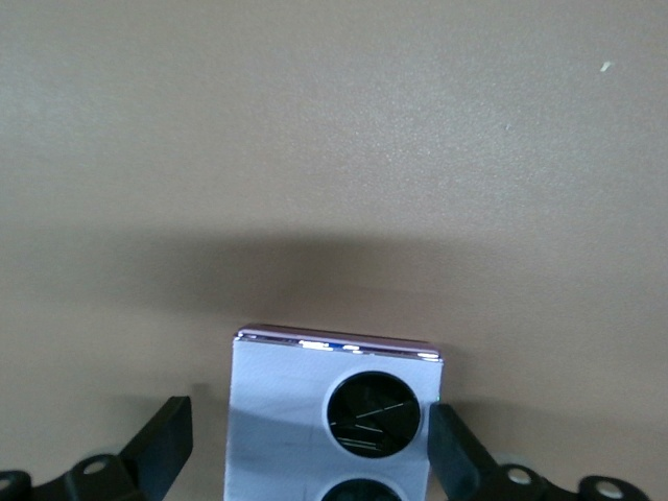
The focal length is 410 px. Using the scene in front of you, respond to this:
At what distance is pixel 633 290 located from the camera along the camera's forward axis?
0.466ft

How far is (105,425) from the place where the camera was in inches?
6.31

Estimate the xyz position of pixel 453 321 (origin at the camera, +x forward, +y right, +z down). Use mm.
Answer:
(147, 42, 24)

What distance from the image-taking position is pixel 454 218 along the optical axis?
0.14 metres

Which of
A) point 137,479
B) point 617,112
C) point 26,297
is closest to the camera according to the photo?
point 137,479

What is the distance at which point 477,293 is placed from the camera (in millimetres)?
146

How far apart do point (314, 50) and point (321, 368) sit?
4.31 inches

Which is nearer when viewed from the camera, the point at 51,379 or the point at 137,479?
the point at 137,479

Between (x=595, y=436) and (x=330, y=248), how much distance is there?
0.12 m

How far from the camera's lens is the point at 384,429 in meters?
0.14

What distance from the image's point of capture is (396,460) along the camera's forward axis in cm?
14.0

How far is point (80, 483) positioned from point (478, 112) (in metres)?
0.16

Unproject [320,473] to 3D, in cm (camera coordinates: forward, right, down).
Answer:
(14.2, -0.6, 7.7)

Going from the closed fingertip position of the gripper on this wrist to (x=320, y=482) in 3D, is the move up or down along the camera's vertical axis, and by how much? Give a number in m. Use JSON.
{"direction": "down", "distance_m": 0.018}

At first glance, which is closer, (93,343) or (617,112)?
(617,112)

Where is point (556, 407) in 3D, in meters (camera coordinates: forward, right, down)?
(0.149, 0.081, 0.057)

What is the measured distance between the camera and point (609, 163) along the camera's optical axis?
0.452 feet

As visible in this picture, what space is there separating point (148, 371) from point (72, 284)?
0.04 metres

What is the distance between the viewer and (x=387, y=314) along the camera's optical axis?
0.488 feet

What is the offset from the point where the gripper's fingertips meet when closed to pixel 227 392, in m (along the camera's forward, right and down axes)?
(-0.009, -0.032, -0.009)

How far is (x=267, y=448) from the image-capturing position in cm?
14.2

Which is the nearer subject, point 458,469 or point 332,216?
point 458,469

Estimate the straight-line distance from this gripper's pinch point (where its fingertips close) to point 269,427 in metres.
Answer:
0.03

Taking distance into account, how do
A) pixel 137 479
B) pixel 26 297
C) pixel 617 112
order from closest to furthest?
pixel 137 479 < pixel 617 112 < pixel 26 297

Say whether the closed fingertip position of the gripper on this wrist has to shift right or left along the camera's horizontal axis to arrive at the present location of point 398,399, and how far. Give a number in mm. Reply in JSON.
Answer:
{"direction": "right", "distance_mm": 31}

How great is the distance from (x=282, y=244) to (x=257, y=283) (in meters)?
0.02

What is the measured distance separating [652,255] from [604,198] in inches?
1.04
